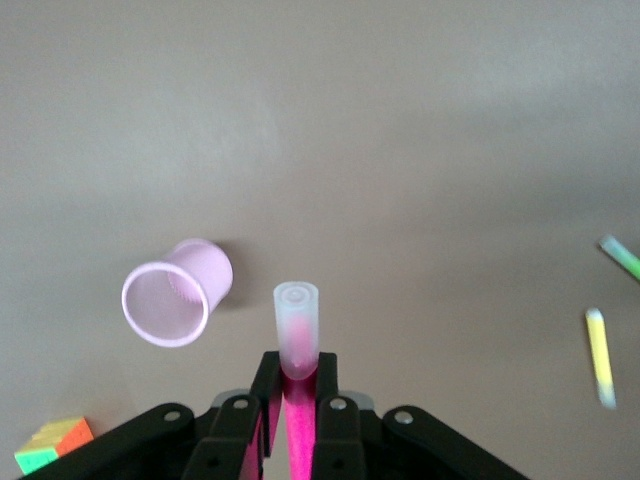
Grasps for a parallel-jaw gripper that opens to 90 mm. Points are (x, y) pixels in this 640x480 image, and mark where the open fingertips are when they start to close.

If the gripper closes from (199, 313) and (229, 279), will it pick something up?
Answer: No

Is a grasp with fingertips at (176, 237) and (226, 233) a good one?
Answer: No

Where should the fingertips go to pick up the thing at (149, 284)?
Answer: [[189, 293], [239, 300]]

